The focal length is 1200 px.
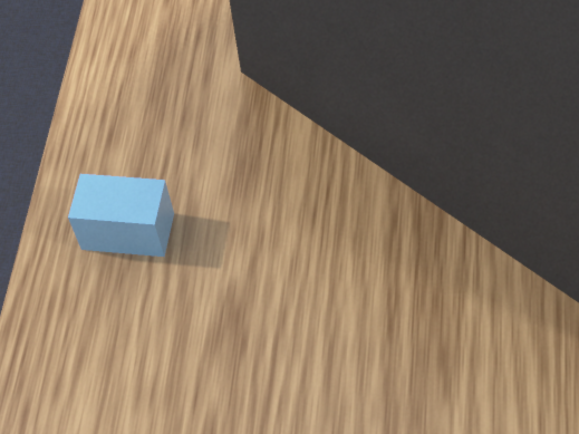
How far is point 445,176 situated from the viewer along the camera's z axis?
596 mm

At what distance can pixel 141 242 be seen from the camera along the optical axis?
23.97 inches

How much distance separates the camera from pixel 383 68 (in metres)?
0.568

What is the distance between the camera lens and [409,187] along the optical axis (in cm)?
63.1

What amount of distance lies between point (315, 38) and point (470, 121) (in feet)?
0.315

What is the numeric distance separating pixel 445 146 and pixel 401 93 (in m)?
0.034

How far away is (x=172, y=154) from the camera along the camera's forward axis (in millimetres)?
654

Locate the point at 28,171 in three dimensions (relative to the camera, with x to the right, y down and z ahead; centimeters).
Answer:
(-39.7, -7.0, 180.6)

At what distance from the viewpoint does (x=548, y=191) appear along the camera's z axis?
0.539m

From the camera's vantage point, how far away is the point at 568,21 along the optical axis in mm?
451

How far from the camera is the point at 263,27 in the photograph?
625 mm

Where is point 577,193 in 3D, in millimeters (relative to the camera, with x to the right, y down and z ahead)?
(124, -10, 524)

